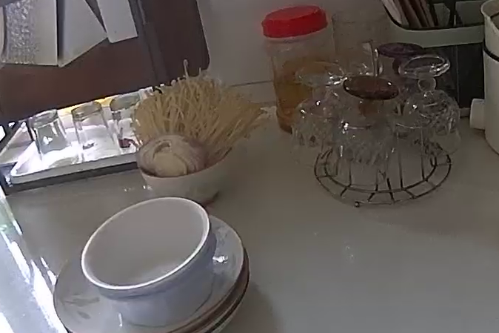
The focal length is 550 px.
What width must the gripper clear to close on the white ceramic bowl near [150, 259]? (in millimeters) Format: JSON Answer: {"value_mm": 114}
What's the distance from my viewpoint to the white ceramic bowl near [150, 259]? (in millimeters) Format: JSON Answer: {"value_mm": 521}
